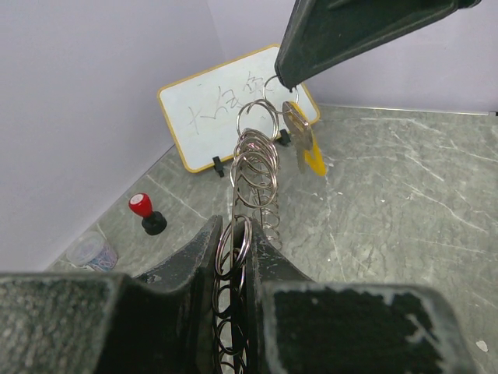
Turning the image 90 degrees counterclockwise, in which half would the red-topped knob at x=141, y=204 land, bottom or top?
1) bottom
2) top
1
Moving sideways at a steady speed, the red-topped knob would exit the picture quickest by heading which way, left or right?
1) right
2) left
2
